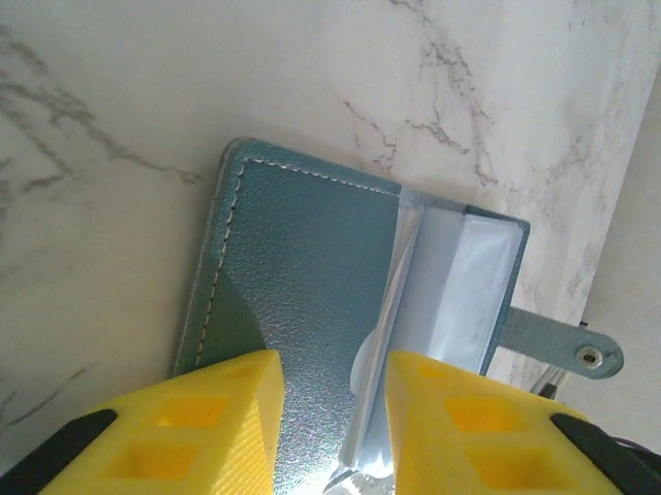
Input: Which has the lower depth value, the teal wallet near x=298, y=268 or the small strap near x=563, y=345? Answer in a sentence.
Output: The teal wallet is closest.
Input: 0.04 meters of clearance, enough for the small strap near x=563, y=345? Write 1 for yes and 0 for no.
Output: 1
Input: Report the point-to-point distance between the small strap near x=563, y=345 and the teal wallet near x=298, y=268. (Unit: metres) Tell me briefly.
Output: roughly 0.141 meters
